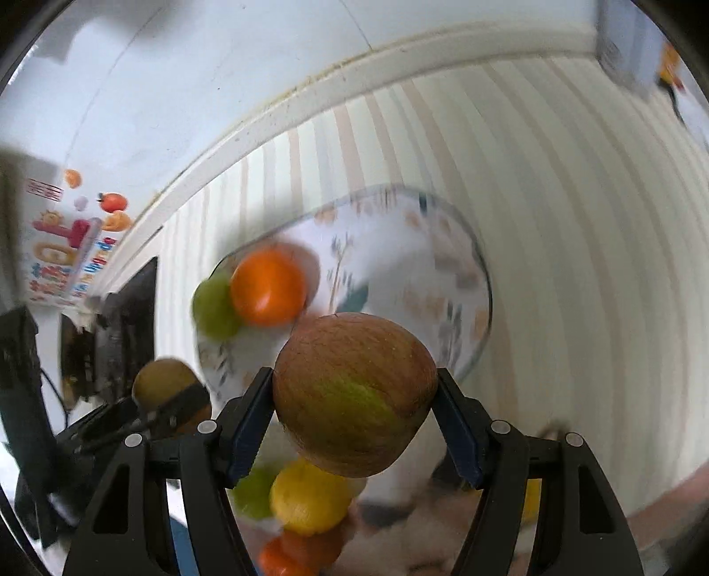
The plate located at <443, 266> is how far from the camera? roughly 0.175 metres
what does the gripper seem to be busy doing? it seems to be moving a piece of fruit to or from a plate.
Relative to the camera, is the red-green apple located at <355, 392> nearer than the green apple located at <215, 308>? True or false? true
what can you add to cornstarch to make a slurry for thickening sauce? cold water
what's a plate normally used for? serving or holding food
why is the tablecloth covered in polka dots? it isn't, it has stripes
